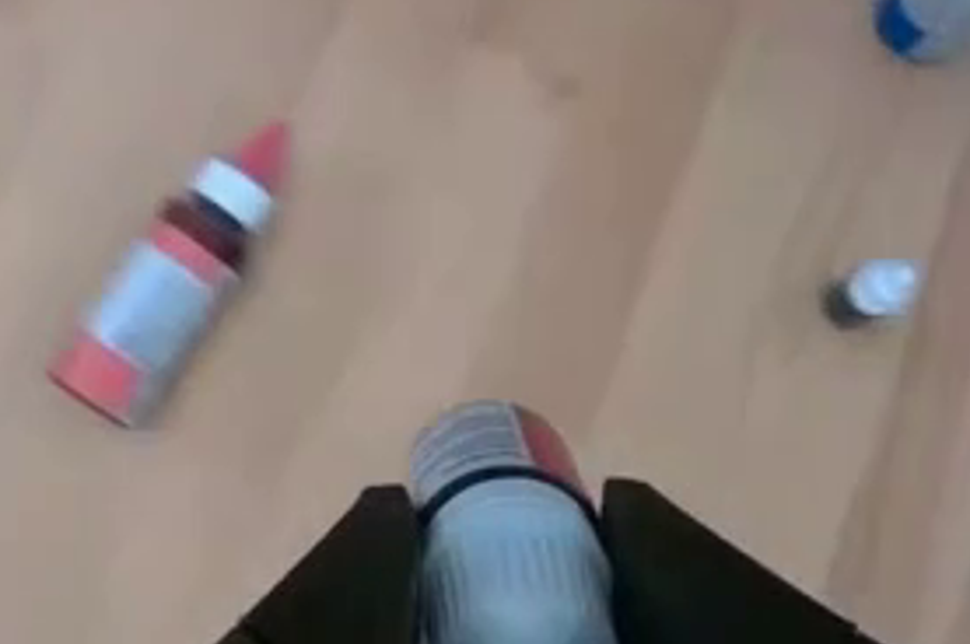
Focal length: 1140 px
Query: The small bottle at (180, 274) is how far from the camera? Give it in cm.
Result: In camera coordinates, the small bottle at (180, 274) has a depth of 38.8 centimetres.
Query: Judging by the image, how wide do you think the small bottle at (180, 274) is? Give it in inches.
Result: The real-world width of the small bottle at (180, 274) is close to 1.3 inches.
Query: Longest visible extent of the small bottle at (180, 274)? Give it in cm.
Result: The object referred to as the small bottle at (180, 274) is roughly 12.1 centimetres long.
